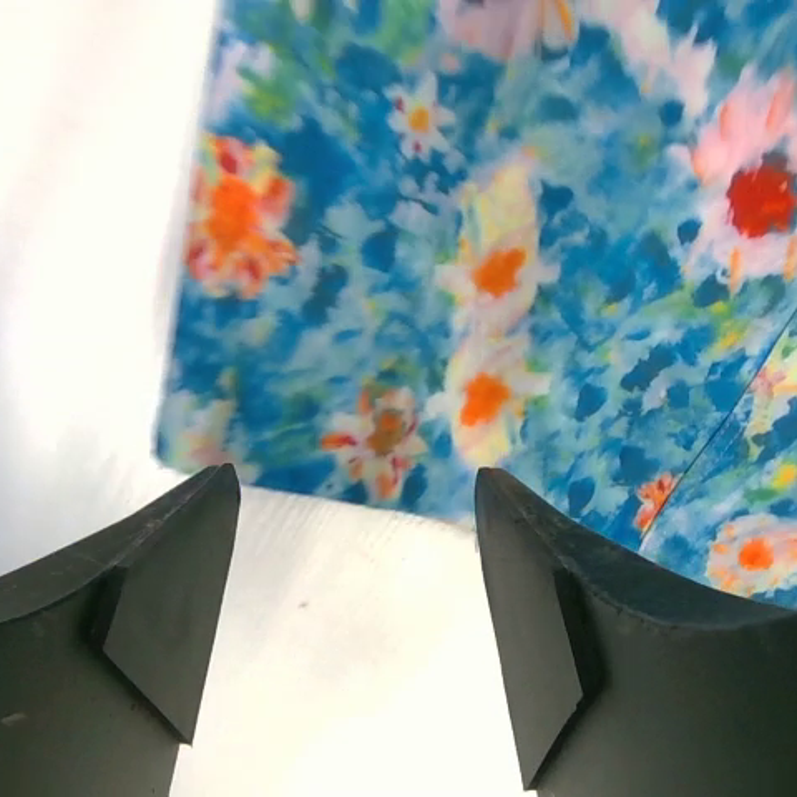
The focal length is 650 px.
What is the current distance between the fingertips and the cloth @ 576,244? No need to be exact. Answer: 10 cm
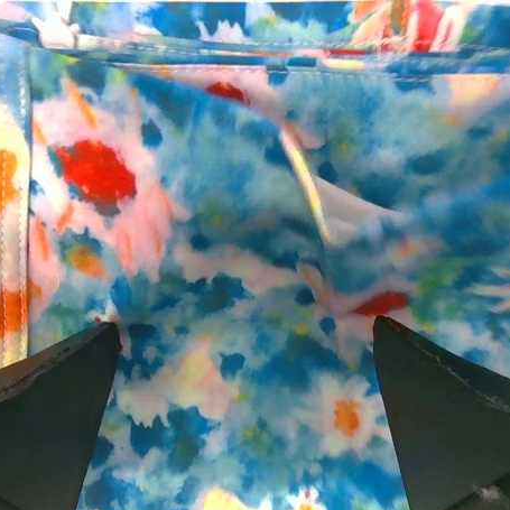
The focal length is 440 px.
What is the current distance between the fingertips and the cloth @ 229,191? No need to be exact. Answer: 5 cm
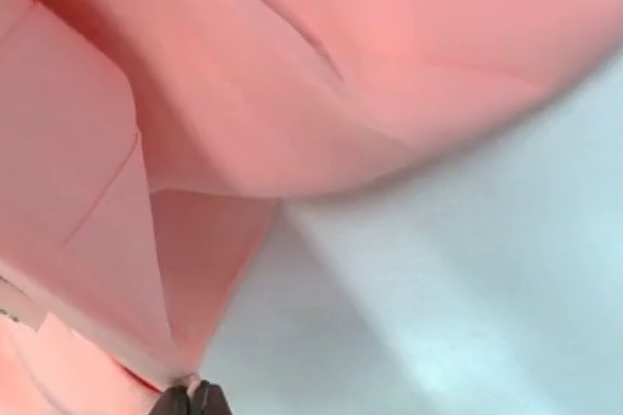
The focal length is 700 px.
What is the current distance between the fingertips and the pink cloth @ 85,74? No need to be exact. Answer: 9 cm
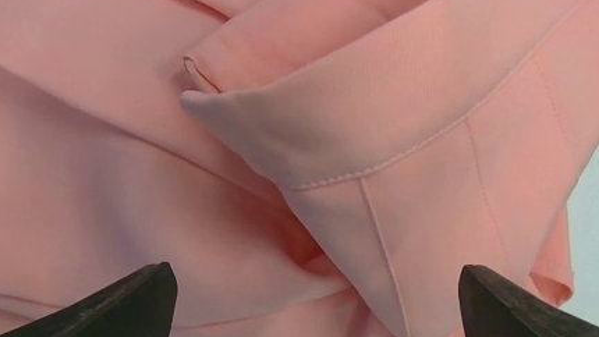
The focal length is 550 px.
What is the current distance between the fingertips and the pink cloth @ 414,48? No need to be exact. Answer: 7 cm
